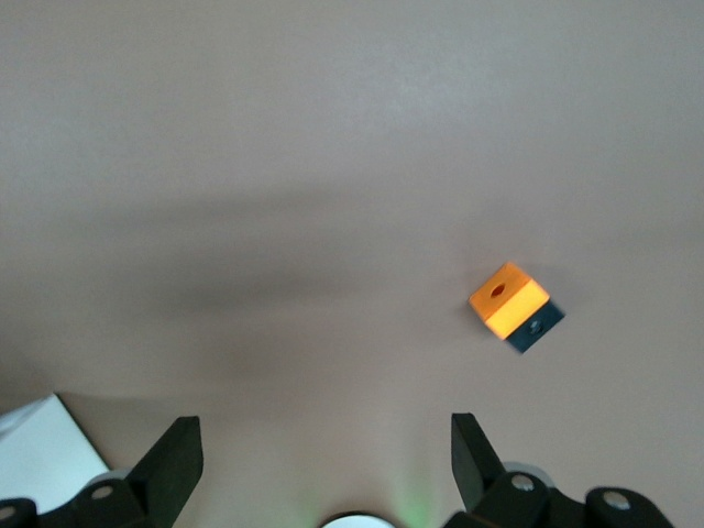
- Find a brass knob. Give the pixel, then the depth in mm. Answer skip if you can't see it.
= skip
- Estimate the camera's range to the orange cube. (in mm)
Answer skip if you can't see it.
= 482
